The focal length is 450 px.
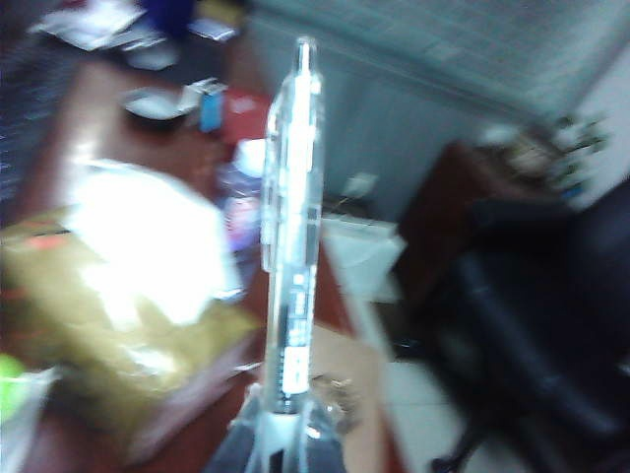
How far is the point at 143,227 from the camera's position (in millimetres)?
342

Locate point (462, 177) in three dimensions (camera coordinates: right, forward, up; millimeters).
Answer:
(481, 1552, 208)

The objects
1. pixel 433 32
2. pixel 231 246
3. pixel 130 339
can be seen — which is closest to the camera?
pixel 130 339

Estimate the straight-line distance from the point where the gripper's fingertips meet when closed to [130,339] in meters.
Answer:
0.237

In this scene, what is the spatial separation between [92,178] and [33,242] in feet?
0.231

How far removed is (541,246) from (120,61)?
124.0 cm

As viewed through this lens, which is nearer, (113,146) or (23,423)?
(23,423)

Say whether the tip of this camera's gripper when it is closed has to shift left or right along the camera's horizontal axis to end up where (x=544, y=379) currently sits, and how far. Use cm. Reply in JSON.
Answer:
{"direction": "right", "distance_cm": 51.5}

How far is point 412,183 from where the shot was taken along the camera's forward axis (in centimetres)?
173.1

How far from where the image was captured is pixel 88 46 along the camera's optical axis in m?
0.773

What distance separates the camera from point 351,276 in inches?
65.38

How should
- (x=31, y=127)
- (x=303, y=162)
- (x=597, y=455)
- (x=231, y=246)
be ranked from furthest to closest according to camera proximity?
1. (x=597, y=455)
2. (x=31, y=127)
3. (x=231, y=246)
4. (x=303, y=162)

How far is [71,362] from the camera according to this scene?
31.1 cm

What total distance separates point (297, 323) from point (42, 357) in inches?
12.61

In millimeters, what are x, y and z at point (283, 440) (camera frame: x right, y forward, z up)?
(-8, 87, -39)

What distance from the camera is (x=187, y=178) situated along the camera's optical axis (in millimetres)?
619

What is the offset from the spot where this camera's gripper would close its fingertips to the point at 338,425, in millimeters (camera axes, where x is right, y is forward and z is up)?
(19, 213, -91)

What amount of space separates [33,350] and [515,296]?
3.763 feet

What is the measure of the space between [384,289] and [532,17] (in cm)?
108.7

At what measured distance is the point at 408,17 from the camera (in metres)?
1.354

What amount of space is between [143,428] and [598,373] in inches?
45.33

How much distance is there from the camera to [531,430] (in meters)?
1.483

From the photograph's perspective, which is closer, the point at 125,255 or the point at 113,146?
the point at 125,255

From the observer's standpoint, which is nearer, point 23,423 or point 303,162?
point 303,162

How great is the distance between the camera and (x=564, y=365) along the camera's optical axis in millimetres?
1069

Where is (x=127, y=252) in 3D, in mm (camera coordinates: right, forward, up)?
(-148, 340, -11)

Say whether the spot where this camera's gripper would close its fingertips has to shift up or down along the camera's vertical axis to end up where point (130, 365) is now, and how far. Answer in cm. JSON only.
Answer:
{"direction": "down", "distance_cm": 4.3}
